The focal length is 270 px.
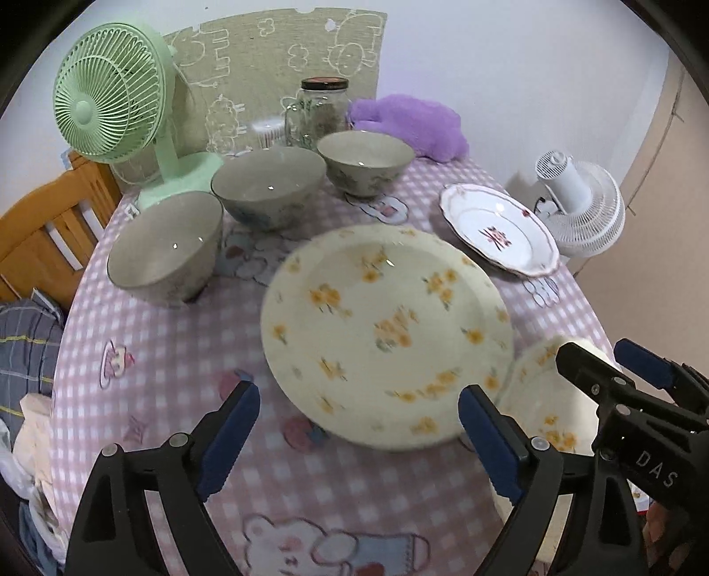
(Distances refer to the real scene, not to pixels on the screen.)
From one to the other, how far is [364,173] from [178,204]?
0.204 m

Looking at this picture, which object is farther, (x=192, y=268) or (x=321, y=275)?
(x=321, y=275)

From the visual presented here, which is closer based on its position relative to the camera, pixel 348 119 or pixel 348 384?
pixel 348 384

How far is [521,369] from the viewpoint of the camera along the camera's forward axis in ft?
0.602

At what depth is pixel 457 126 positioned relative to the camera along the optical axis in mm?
409

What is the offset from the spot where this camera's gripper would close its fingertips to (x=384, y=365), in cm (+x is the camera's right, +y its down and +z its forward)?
(2.2, 1.0, 8.7)

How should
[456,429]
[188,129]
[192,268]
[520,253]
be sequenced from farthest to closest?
1. [188,129]
2. [520,253]
3. [192,268]
4. [456,429]

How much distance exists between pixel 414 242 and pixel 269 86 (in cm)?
39.5

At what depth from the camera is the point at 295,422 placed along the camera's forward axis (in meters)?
0.189

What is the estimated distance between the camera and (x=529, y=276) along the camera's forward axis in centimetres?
25.0

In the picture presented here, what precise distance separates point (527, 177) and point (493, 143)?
0.664ft

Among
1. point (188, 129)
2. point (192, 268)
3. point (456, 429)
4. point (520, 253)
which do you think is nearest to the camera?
point (456, 429)

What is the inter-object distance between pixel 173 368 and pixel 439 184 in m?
0.432

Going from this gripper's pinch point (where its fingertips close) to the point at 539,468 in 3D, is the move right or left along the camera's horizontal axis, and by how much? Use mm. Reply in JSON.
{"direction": "right", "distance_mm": 52}

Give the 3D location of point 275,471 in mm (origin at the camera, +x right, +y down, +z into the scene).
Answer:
(-59, 118, 167)

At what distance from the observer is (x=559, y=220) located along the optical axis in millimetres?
528

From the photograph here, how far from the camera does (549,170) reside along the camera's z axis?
445 millimetres

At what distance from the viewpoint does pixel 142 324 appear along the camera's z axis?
0.217 meters

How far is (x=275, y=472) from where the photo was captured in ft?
0.546

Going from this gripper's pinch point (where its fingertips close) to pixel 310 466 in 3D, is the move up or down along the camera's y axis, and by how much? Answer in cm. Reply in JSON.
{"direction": "down", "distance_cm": 7.9}

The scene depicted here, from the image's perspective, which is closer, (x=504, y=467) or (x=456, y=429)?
(x=504, y=467)

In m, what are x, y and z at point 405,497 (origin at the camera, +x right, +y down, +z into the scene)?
(0.035, 0.137, 0.163)

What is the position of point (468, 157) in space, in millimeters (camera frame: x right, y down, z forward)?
(234, -321, 476)

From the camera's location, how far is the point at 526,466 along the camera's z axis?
60mm

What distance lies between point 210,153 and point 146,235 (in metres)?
0.269

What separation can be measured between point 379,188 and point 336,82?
0.623 feet

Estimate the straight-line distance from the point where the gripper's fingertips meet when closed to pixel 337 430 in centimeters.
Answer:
5.0
